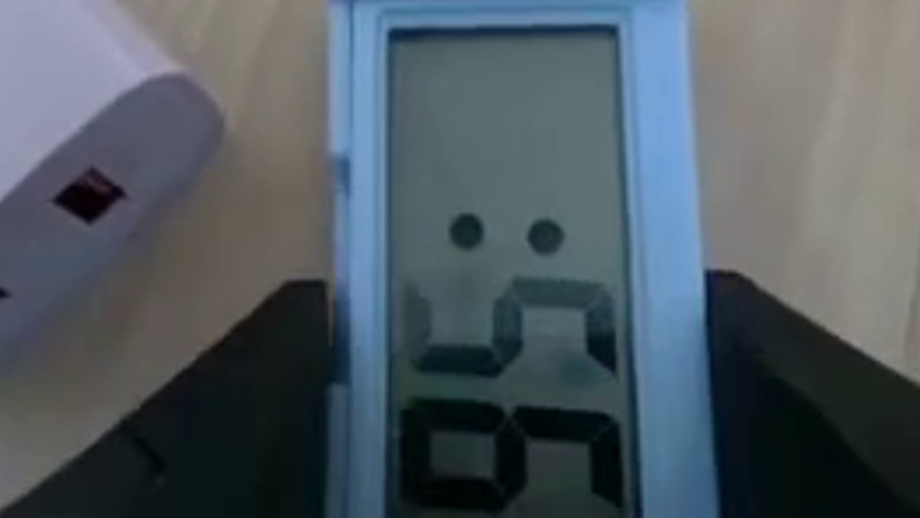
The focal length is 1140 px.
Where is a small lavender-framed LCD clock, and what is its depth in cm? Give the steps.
Position in the image: (526, 425)
Edge pixels: (341, 292), (701, 292)
Apparent size = 701 - 341 = 360 px
Real size ≈ 3.1 cm
Distance from the camera = focal length × real size / apparent size = 1140 × 3.1 / 360 = 9.8 cm
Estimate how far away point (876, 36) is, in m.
0.12
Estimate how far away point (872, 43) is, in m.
0.12
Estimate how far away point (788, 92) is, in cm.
11.7
